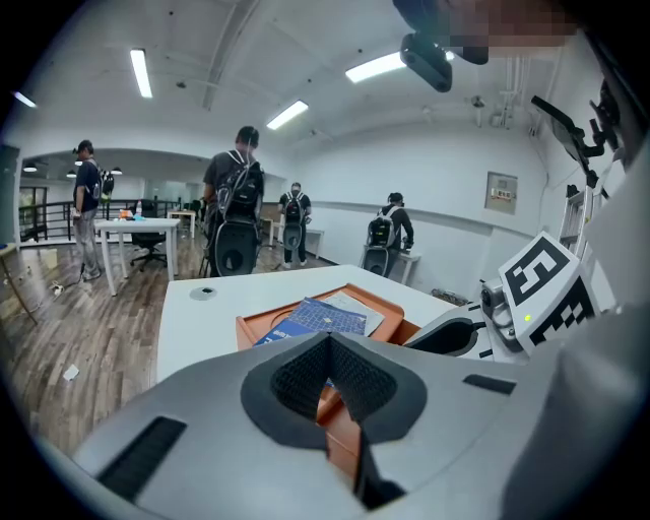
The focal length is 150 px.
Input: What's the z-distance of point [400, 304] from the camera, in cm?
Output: 46.1 centimetres
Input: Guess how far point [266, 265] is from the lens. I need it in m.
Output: 2.721 metres
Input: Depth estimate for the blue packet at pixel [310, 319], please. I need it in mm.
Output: 178 millimetres
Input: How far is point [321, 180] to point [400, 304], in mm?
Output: 3770 millimetres
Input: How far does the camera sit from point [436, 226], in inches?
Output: 81.6 inches
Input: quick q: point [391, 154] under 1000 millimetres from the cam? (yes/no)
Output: no
